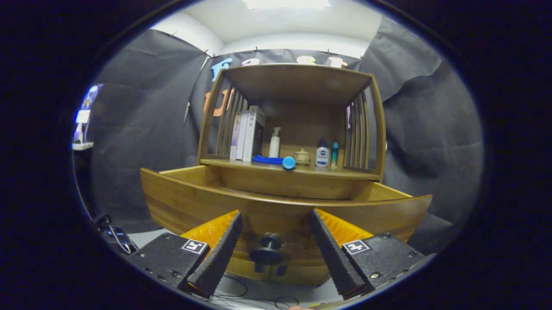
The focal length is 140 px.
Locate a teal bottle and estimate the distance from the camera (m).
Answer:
(334, 153), 0.650 m

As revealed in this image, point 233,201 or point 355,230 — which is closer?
point 355,230

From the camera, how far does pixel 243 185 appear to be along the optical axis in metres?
0.450

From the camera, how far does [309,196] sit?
0.435 meters

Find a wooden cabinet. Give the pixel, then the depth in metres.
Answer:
(297,128), 0.684 metres

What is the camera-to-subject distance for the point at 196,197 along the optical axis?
0.145 metres

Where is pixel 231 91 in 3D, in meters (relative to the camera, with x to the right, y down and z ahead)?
(-0.223, -0.351, 0.549)

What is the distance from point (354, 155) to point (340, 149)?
0.409 ft

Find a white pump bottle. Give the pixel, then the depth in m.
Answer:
(274, 142), 0.649 m

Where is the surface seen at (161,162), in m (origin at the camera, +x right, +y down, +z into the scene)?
(-0.909, 0.047, 0.774)

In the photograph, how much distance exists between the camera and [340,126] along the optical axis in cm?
65.8

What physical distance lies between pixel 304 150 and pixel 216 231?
0.624m

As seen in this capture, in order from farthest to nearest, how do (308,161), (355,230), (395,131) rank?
(395,131)
(308,161)
(355,230)

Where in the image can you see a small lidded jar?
(302,156)

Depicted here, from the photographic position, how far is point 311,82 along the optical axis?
1.516ft

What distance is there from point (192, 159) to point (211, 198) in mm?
1066

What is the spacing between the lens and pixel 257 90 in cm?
56.1

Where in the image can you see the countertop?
[340,173]

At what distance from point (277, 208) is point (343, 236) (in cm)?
7.7

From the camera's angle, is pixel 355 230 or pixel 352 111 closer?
pixel 355 230

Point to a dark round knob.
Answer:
(267, 252)

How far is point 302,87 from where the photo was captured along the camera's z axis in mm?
505

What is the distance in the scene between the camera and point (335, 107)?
659 mm
